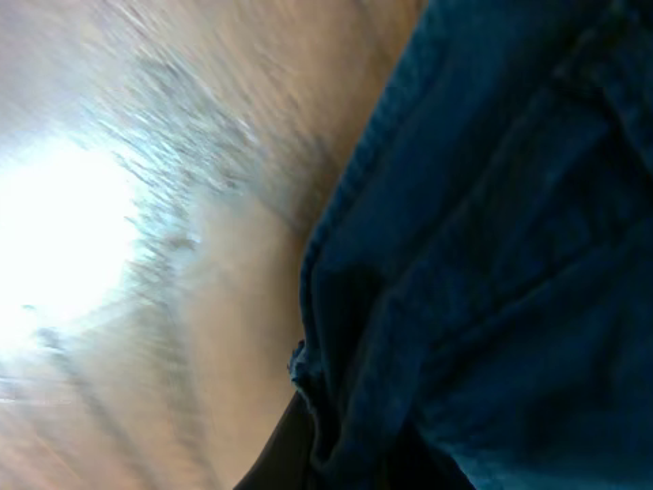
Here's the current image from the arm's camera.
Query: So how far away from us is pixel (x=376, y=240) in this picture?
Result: Roughly 8.1 centimetres.
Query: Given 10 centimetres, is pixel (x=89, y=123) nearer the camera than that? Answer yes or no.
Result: Yes.
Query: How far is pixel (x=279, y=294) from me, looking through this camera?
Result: 8.6 centimetres or so.
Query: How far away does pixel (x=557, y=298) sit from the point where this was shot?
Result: 8.6 centimetres, roughly.
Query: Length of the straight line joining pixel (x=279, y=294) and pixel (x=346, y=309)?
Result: Best guess: 1.3 centimetres.
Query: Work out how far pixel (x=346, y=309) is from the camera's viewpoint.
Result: Maybe 8.5 centimetres.
